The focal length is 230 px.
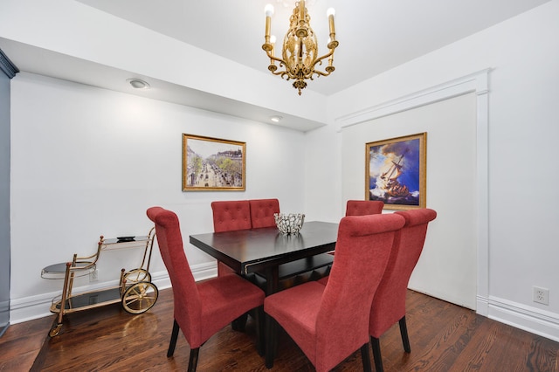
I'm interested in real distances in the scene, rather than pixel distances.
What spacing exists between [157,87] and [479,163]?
11.2ft

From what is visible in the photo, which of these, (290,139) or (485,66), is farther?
(290,139)

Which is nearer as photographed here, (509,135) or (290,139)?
(509,135)

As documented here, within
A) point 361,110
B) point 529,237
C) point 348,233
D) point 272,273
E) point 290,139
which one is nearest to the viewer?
point 348,233

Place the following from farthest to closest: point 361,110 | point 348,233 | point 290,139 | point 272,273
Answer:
point 290,139, point 361,110, point 272,273, point 348,233

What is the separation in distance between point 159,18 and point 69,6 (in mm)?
677

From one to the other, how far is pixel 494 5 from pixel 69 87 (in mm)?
4056

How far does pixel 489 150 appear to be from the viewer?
2.23 m

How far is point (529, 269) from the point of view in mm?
2012

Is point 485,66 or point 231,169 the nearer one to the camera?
point 485,66

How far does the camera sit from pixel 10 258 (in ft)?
6.86

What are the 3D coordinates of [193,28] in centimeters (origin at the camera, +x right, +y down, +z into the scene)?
(-86, -158, 231)

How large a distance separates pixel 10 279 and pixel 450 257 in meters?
4.31

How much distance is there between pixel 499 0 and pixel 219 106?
2.90 m

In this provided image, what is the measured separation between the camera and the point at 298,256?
1.63 m

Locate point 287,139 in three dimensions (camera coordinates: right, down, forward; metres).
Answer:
(0.15, -0.83, 4.10)

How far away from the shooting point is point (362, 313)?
1.25m

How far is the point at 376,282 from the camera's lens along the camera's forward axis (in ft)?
4.02

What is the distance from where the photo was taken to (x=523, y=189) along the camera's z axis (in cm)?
204

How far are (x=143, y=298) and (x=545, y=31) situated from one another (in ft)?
14.5

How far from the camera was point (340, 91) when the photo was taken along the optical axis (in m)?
3.70

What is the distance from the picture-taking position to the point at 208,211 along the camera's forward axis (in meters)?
3.20

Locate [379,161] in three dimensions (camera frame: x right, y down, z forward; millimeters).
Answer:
(1365, -328, 3146)
